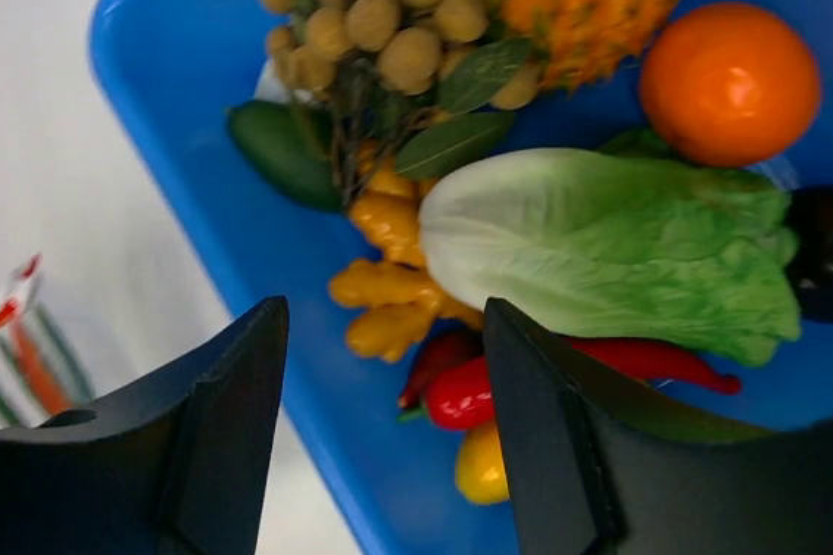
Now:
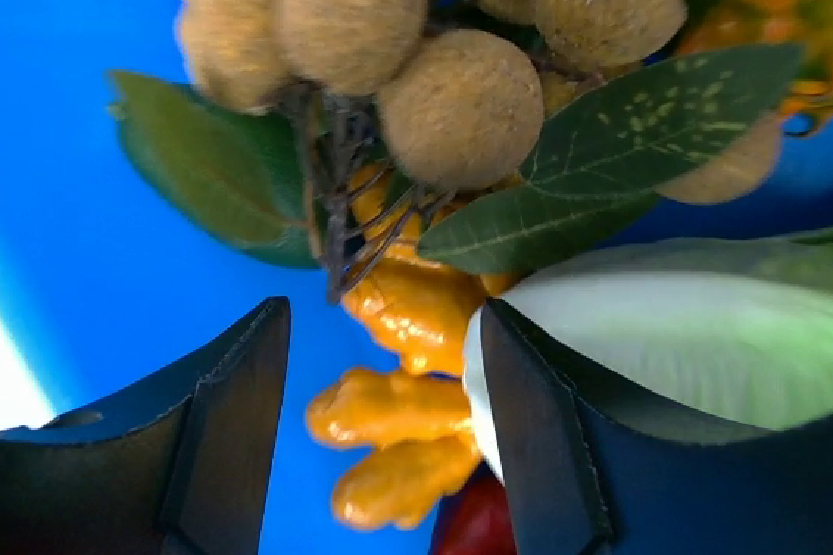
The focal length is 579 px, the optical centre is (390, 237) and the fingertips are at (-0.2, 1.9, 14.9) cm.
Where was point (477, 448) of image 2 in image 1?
[432, 307]
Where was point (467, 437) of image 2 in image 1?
[427, 299]
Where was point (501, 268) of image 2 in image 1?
[433, 172]
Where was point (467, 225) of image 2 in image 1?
[418, 149]
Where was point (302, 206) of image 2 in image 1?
[330, 155]
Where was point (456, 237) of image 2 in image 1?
[413, 158]
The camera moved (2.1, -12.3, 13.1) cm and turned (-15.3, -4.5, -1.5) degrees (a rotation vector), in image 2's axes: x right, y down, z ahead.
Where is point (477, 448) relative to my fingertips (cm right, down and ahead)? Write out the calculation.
Same point in image 1: (432, 307)
Lens distortion: small
Corrected for the turn = (432, 307) rotated by (15.3, 4.5, 1.5) degrees = (479, 153)
Shift in y = 153 - 448 = -295 px
Pixels from centre = 153 - 237 = -84 px
Depth = (focal length × move down - pixels from centre × move ahead) / shift = (579 × (-12.3) - (-84) × 13.1) / (-295) = (-7121.7 - (-1100.4)) / (-295) = -6021.3 / (-295) = 20.4 cm
Right of the camera = (x - centre x) × depth / focal length = (477 - 390) × 20.4 / 579 = 3.1 cm
Down from the camera = (y - centre y) × depth / focal length = (448 - 237) × 20.4 / 579 = 7.4 cm
From the fingertips = (right, down, depth) - fingertips = (3.1, 7.4, 20.4) - (-0.2, 1.9, 14.9) = (3.3, 5.5, 5.5) cm
Between the fingers? no
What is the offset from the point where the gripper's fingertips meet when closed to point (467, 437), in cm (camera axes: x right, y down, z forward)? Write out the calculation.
Same point in image 1: (427, 299)
Lens distortion: small
Corrected for the turn = (427, 299) rotated by (15.3, 4.5, 1.5) degrees = (474, 145)
Shift in y = 145 - 437 = -292 px
Pixels from centre = 145 - 237 = -92 px
Depth = (focal length × move down - pixels from centre × move ahead) / shift = (579 × (-12.3) - (-92) × 13.1) / (-292) = (-7121.7 - (-1205.2)) / (-292) = -5916.5 / (-292) = 20.3 cm
Right of the camera = (x - centre x) × depth / focal length = (467 - 390) × 20.3 / 579 = 2.7 cm
Down from the camera = (y - centre y) × depth / focal length = (437 - 237) × 20.3 / 579 = 7.0 cm
From the fingertips = (right, down, depth) - fingertips = (2.7, 7.0, 20.3) - (-0.2, 1.9, 14.9) = (2.9, 5.1, 5.4) cm
Between the fingers? no
